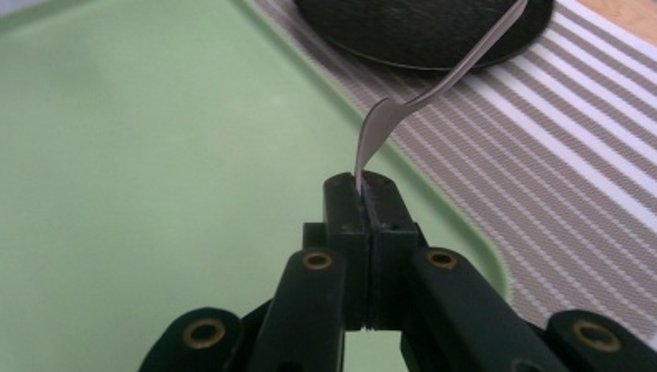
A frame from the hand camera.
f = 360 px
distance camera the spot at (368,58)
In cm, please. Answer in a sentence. The z-distance from the camera to the spot at (368,58) is 24.9 cm.
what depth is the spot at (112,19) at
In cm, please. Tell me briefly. The depth of the spot at (112,19) is 28.9 cm.
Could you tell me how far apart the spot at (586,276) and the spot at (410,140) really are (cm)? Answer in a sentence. The direct distance between the spot at (586,276) and the spot at (410,140) works out to 12.5 cm.
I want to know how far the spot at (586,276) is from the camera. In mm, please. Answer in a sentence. The distance from the camera to the spot at (586,276) is 198 mm.
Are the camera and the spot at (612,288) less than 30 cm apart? yes
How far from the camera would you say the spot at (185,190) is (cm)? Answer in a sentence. The estimated depth of the spot at (185,190) from the camera is 21.7 cm.
